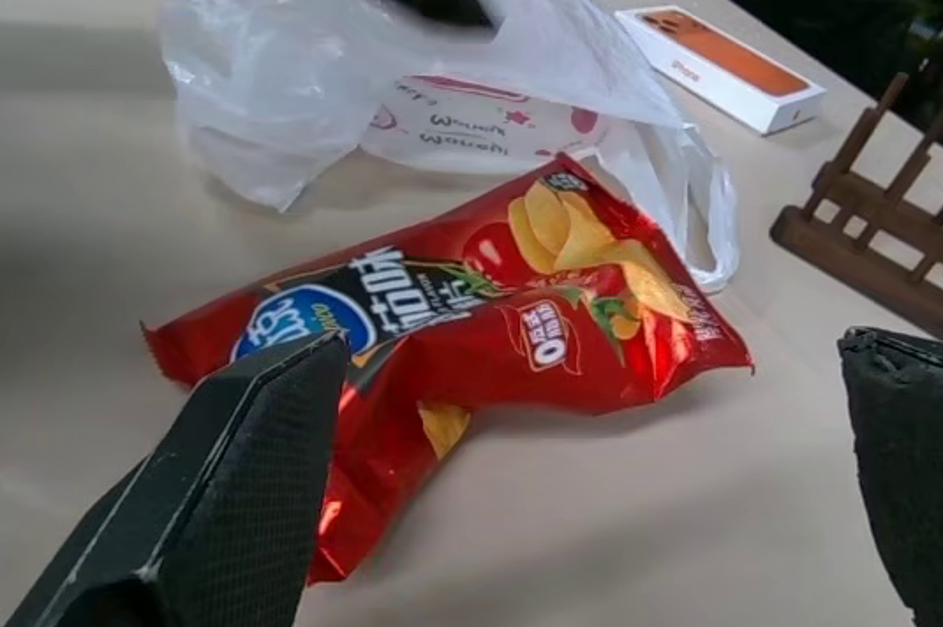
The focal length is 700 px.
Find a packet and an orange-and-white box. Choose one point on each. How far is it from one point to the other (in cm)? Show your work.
Packet: pixel (545, 296), depth ≈ 24.1 cm
Orange-and-white box: pixel (721, 69), depth ≈ 55.3 cm
Difference in the image plane ≈ 23.6 cm
Depth difference = 55.3 - 24.1 = 31.2 cm
Total distance = √(difference in the image plane² + depth difference²) = √(23.6² + 31.2²) = 39.1 cm
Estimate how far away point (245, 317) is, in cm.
23.4
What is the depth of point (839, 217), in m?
0.42
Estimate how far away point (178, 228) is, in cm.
29.6
